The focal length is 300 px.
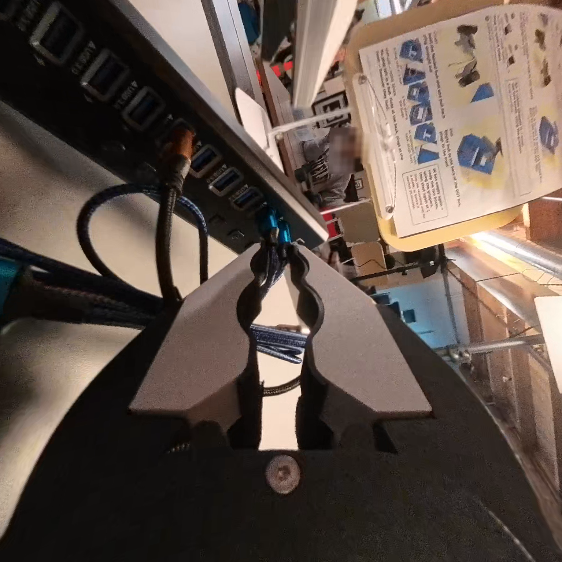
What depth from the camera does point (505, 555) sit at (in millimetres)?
44

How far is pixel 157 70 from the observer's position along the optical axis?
0.312 feet

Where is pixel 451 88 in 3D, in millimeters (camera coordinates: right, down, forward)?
(250, -282, 419)

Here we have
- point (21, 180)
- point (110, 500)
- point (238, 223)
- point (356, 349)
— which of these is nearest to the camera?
point (110, 500)

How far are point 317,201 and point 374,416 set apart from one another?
1.77 meters

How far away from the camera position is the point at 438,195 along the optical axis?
17.77 inches

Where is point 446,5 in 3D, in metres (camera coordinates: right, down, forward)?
(0.234, -0.391, 0.402)

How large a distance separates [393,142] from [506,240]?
14.192 ft

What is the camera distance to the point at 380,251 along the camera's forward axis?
207.4 cm

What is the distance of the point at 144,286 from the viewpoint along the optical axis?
0.16m

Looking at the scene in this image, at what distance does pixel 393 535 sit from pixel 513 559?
0.055 feet

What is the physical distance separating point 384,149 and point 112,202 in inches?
16.52

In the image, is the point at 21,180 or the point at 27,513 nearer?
the point at 27,513

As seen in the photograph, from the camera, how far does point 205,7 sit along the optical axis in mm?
331

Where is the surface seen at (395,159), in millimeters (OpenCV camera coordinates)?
(178, -189, 448)

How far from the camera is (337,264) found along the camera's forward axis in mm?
2127

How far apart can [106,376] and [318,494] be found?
2.14 inches

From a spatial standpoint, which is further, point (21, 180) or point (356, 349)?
point (21, 180)

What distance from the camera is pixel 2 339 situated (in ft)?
0.31

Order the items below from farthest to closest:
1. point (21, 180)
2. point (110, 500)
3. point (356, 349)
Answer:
point (21, 180)
point (356, 349)
point (110, 500)

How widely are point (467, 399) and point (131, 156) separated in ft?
0.45

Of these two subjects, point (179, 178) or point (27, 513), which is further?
point (179, 178)

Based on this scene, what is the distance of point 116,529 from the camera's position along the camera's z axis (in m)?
0.05
